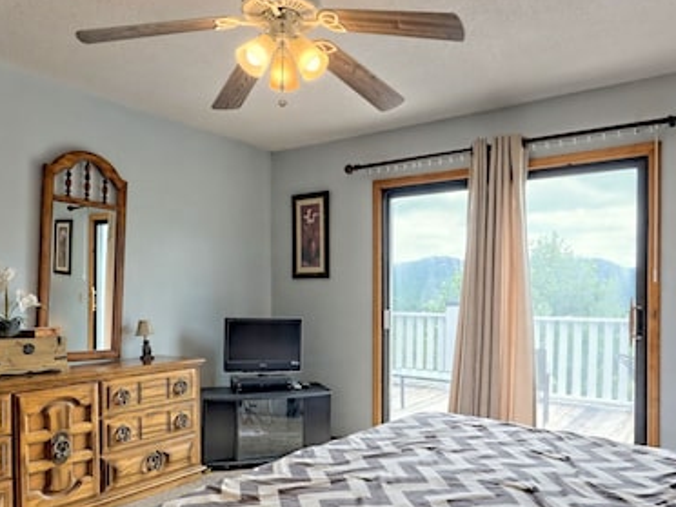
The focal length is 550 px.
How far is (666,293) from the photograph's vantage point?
2.92 metres

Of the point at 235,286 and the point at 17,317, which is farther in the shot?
the point at 235,286

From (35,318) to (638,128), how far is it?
367 centimetres

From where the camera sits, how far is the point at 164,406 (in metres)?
3.46

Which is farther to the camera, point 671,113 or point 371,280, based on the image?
point 371,280

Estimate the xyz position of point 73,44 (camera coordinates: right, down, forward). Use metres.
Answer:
(-1.29, -1.02, 2.96)

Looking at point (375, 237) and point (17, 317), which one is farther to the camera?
point (375, 237)

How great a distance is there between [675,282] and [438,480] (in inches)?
81.2

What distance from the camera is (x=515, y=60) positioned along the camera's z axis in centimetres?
292

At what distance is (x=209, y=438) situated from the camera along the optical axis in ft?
12.6

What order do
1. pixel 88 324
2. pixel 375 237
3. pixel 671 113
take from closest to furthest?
pixel 671 113 < pixel 88 324 < pixel 375 237

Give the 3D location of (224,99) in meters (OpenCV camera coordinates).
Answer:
(-0.48, -0.66, 2.54)

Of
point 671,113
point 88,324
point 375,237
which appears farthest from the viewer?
point 375,237

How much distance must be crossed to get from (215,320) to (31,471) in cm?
177

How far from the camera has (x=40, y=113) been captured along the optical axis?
136 inches

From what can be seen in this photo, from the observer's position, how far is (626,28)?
2521 mm

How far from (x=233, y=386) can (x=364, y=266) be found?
52.3 inches

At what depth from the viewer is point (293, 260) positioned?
467 centimetres

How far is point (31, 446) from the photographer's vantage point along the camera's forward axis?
2.84 meters

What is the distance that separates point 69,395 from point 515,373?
8.38 ft

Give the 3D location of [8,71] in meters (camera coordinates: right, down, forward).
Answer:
(-1.80, -0.98, 3.32)

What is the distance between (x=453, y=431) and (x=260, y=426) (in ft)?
6.78

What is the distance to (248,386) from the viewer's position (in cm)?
399
